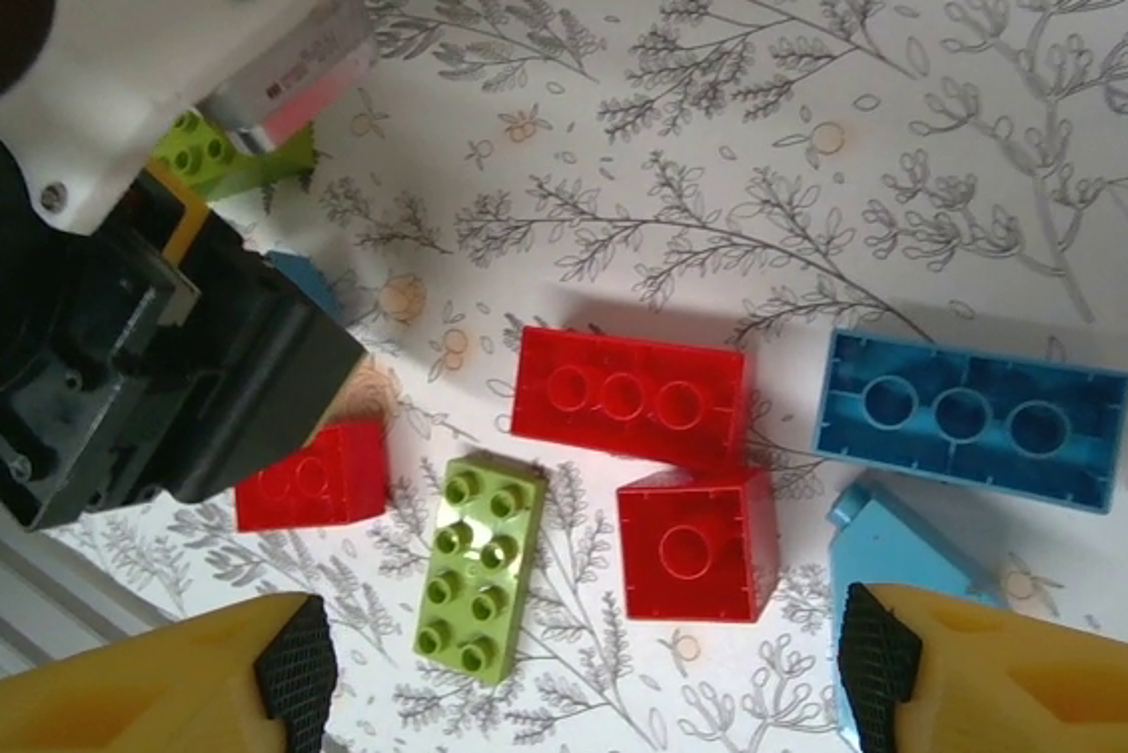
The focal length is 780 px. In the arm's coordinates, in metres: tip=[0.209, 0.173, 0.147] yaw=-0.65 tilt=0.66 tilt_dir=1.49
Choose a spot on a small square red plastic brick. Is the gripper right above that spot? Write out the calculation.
Small square red plastic brick: pixel (691, 540)
Where the gripper would land: (740, 515)
Gap right in the image ≈ -0.012 m
Gap up in the image ≈ -0.006 m
Image right, in the arm's axes = (cos(yaw), sin(yaw)) = (cos(-0.65), sin(-0.65)) = (0.796, -0.605)
Image up, in the arm's axes = (-sin(yaw), cos(yaw)) = (0.605, 0.796)
Move = gap right · image right + gap up · image up = -0.012 · (0.796, -0.605) + (-0.006) · (0.605, 0.796) = (-0.013, 0.002) m
Target = tip + move = (0.209, 0.173) + (-0.013, 0.002) = (0.196, 0.175) m
Length of the move = √((-0.013)² + 0.002²) = 0.013 m
Lined up (within 0.02 m)? 0.013 < 0.02, so yes
